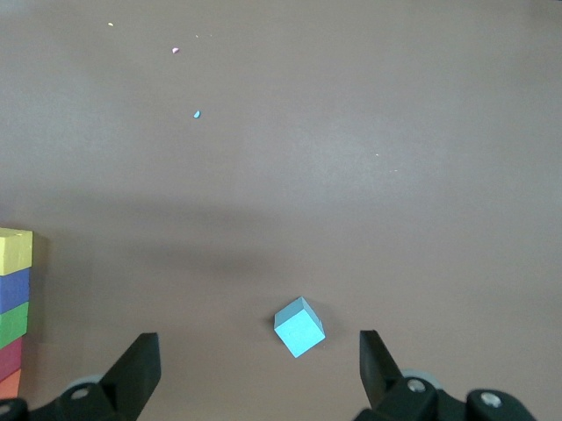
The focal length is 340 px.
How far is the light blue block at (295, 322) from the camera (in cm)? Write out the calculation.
Real size ≈ 7.3 cm
Edge pixels: (285, 308), (312, 346)
Apparent size = √((312 - 285)² + (346 - 308)²) = 47 px
Depth = focal length · real size / apparent size = 340 · 7.3 / 47 = 52.8 cm
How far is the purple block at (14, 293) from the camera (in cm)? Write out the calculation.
Real size ≈ 6.0 cm
Edge pixels: (14, 272), (14, 307)
Apparent size = 307 - 272 = 35 px
Depth = focal length · real size / apparent size = 340 · 6.0 / 35 = 58.3 cm
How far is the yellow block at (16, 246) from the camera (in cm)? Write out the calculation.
Real size ≈ 6.8 cm
Edge pixels: (16, 230), (16, 271)
Apparent size = 271 - 230 = 41 px
Depth = focal length · real size / apparent size = 340 · 6.8 / 41 = 56.4 cm
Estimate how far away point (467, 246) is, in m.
0.573
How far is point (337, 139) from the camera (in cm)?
56.1
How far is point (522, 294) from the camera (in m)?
0.579
